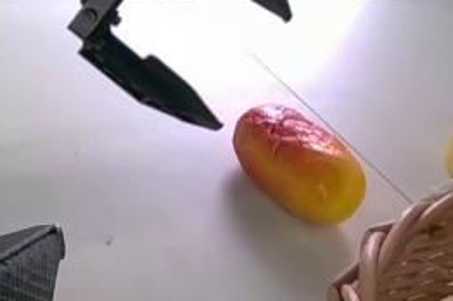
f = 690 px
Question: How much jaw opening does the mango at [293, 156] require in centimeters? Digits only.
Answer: 5.3

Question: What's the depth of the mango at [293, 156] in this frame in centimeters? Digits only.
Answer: 39.8

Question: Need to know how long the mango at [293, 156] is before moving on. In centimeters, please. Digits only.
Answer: 9.1

